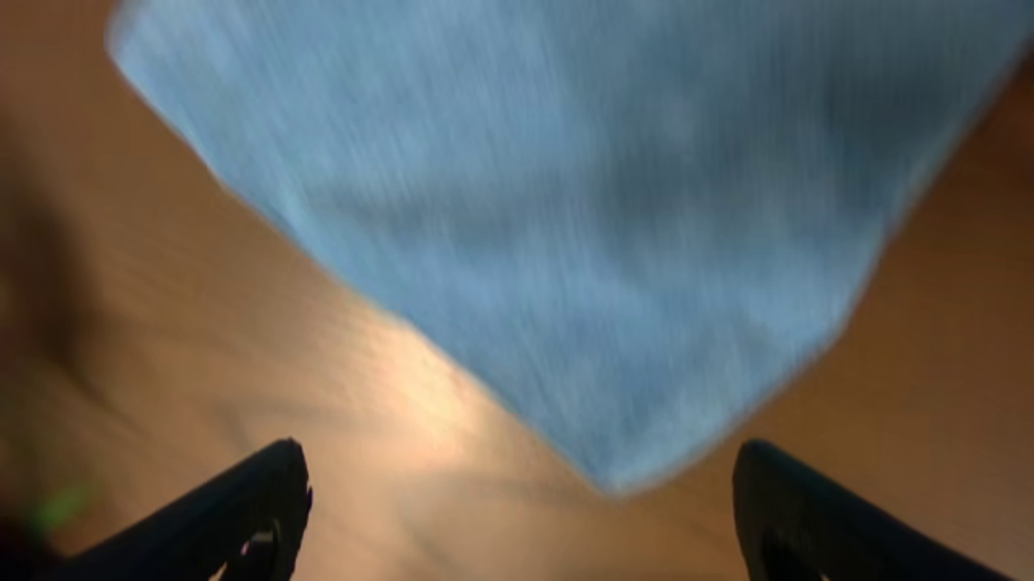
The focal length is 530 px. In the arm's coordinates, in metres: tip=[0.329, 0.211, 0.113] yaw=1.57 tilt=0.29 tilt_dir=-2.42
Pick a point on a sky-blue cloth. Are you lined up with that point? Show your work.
Sky-blue cloth: at (605, 179)
Spot straight below the gripper: (574, 310)
Gap right in the image ≈ 0.011 m
Gap up in the image ≈ 0.053 m
Image right, in the arm's axes = (cos(yaw), sin(yaw)) = (cos(1.57), sin(1.57)) = (0.001, 1.000)
Image up, in the arm's axes = (-sin(yaw), cos(yaw)) = (-1.000, 0.001)
Move = gap right × image right + gap up × image up = 0.011 × (0.001, 1.000) + 0.053 × (-1.000, 0.001) = (-0.053, 0.011) m
Goal = tip + move = (0.329, 0.211) + (-0.053, 0.011) = (0.276, 0.222) m
Distance to move = √((-0.053)² + 0.011²) = 0.054 m
Lined up (within 0.02 m)? 0.054 ≥ 0.02, so no
